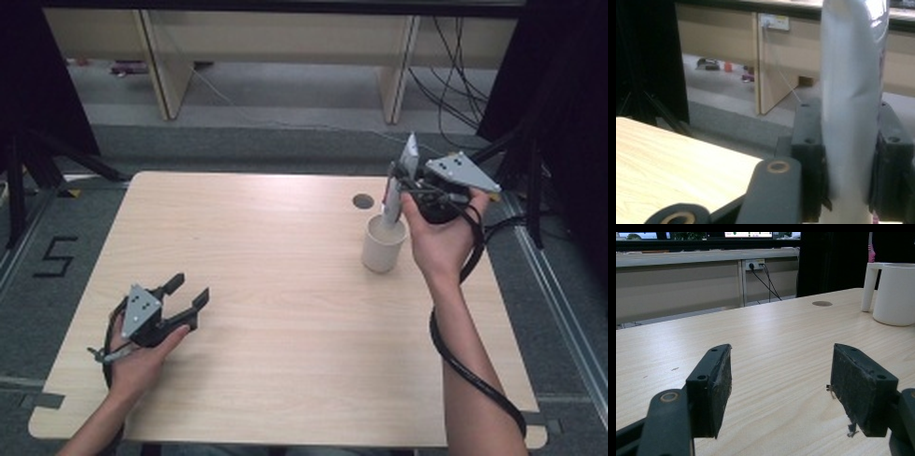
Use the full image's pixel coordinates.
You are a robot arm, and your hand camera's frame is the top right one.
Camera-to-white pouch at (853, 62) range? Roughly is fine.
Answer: 0.06m
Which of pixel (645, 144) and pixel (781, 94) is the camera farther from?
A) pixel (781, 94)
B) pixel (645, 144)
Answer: A
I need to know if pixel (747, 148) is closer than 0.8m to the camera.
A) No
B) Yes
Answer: A
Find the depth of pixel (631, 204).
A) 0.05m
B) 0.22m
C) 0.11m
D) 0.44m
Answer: D
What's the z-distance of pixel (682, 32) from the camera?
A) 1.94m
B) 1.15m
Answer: A
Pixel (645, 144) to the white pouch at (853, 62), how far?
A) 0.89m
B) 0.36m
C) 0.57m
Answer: C
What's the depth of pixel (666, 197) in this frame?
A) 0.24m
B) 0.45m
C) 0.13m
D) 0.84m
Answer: B
